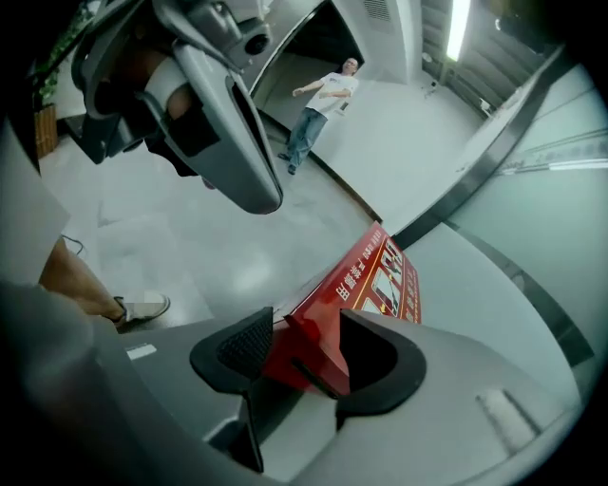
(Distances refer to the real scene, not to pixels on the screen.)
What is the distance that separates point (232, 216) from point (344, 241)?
1151 millimetres

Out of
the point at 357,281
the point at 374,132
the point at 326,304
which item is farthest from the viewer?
the point at 374,132

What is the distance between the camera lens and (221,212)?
0.845 m

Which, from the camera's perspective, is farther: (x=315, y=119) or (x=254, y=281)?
(x=315, y=119)

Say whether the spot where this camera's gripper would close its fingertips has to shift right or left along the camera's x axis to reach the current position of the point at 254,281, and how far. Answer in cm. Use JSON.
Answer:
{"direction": "left", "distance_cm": 26.1}

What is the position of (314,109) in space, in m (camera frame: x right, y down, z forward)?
(0.121, -1.691, 1.476)

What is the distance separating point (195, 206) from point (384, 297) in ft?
3.346

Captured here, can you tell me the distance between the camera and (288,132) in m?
3.583

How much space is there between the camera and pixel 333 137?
110.68 inches

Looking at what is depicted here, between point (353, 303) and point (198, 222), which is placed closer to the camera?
point (353, 303)

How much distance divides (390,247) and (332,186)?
268.5 cm

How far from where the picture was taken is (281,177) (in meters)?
1.665

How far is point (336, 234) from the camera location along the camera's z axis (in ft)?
5.060

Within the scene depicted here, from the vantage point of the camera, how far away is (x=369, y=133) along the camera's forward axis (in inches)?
94.11

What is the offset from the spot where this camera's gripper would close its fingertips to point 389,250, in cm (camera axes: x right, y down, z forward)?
(19.0, -3.0, 17.6)

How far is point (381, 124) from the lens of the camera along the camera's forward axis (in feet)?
7.212

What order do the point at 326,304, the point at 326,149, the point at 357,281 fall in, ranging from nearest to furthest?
the point at 326,304
the point at 357,281
the point at 326,149

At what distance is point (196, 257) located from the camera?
593 mm

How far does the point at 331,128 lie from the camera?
2772mm

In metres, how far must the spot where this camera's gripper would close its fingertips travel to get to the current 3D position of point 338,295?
0.049

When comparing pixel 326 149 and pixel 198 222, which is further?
pixel 326 149

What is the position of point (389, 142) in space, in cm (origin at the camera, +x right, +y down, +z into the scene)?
(164.7, -188.9, 223.5)

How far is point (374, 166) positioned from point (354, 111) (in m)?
1.334

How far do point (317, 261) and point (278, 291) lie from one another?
17.19 inches

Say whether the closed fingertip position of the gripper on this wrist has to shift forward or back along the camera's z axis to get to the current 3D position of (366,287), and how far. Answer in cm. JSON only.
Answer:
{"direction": "forward", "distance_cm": 5.8}

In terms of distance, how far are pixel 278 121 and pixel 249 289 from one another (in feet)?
15.765

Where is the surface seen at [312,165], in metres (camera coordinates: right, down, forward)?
(0.139, -1.596, 2.880)
